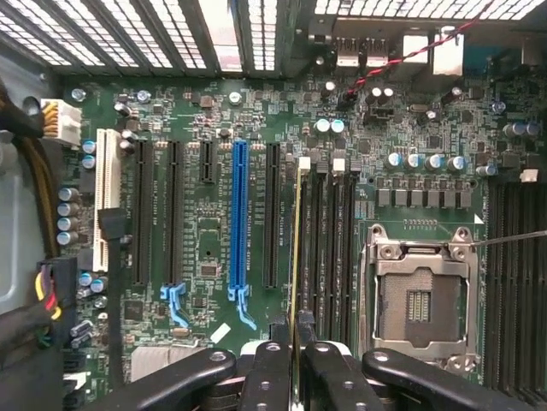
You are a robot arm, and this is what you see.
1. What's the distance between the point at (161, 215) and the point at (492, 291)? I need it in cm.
around 22 centimeters
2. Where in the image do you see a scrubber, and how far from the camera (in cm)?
no scrubber in view
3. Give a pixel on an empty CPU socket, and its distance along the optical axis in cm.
(420, 300), 21 centimeters
